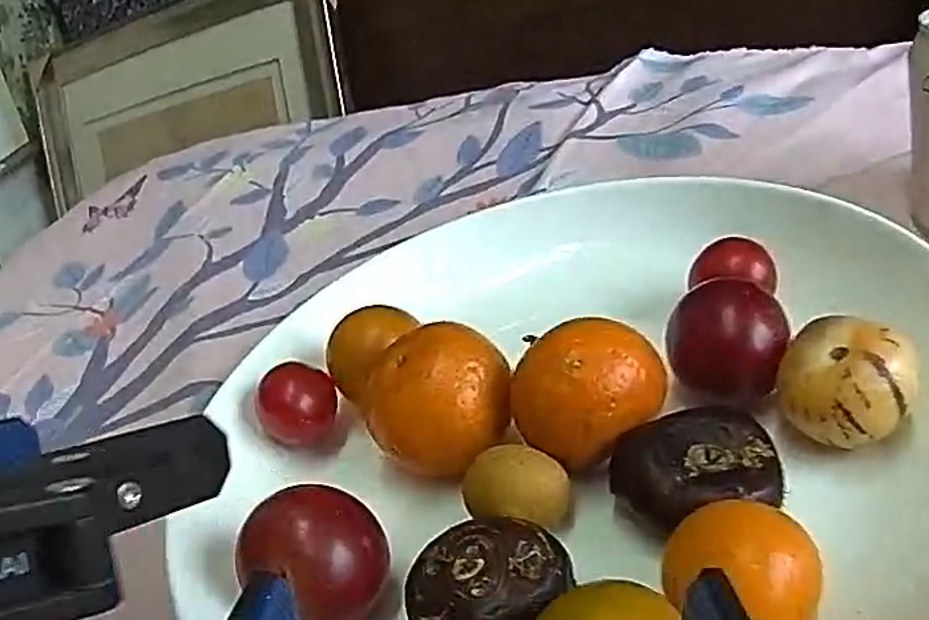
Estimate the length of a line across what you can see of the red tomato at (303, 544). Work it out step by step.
Real size ~ 3.9 cm
Edges: (256, 507), (376, 600)
Size in pixels = sqrt((376 - 256)**2 + (600 - 507)**2) = 152 px
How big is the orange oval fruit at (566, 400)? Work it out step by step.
Real size ~ 4.3 cm
Edges: (524, 437), (643, 337)
Size in pixels = sqrt((643 - 524)**2 + (437 - 337)**2) = 155 px
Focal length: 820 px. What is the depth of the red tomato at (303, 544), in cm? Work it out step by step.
Distance = focal length * real size / size in pixels = 820 * 3.9 / 152 = 21.0 cm
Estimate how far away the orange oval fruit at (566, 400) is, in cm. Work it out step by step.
Distance = focal length * real size / size in pixels = 820 * 4.3 / 155 = 22.7 cm
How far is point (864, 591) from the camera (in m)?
0.184
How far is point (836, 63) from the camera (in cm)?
45.1
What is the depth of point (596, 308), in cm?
31.0
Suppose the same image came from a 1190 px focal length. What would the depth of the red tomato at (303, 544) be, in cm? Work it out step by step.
Distance = focal length * real size / size in pixels = 1190 * 3.9 / 152 = 30.5 cm
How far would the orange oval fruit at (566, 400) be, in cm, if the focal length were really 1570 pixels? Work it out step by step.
Distance = focal length * real size / size in pixels = 1570 * 4.3 / 155 = 43.6 cm
